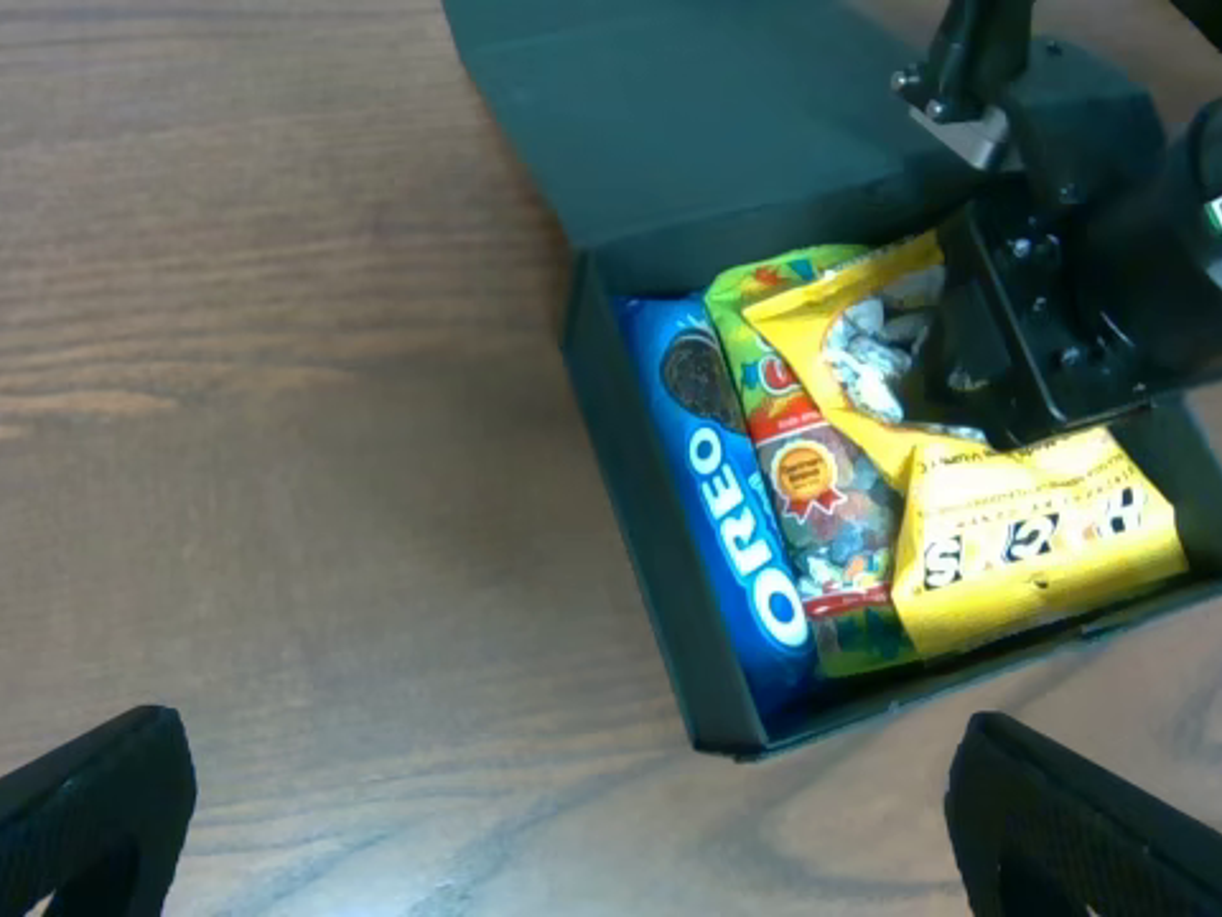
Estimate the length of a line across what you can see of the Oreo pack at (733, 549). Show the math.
Actual span: about 15.9 cm
Endpoints: (654, 301), (782, 704)
Apparent span = sqrt((782 - 654)^2 + (704 - 301)^2) = 423 px
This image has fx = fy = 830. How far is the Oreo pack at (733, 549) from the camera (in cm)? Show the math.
Depth = focal length * actual span / apparent span = 830 * 15.9 / 423 = 31.2 cm
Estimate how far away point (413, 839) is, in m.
0.30
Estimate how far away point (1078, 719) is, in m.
0.34
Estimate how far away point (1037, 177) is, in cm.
23.2
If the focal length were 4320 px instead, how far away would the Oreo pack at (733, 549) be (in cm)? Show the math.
Depth = focal length * actual span / apparent span = 4320 * 15.9 / 423 = 162.4 cm
